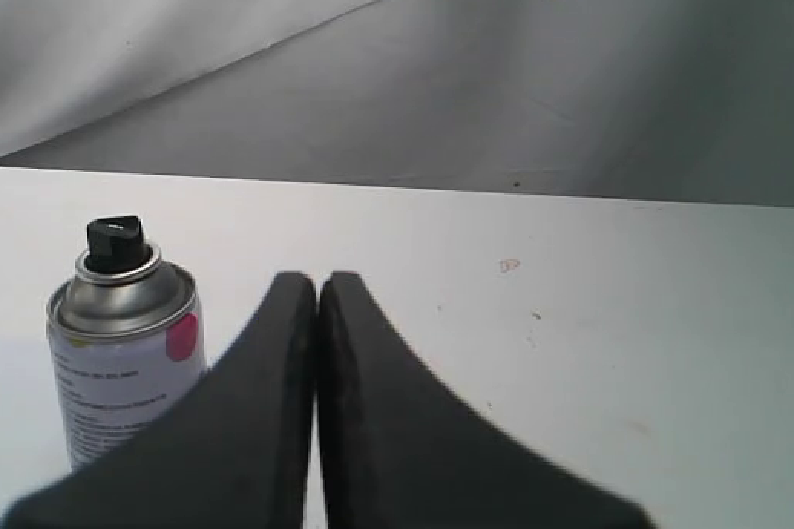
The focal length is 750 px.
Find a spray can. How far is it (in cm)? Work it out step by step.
Location: (123, 345)
Edges: (51, 349), (202, 322)
Size in the image = sqrt((202 - 51)**2 + (349 - 322)**2) = 153 px
Physical size ~ 5.8 cm
Distance = focal length * physical size / size in the image = 750 * 5.8 / 153 = 28.4 cm
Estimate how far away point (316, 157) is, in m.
1.05
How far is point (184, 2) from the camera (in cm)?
98.6
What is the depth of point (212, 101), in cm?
104.4
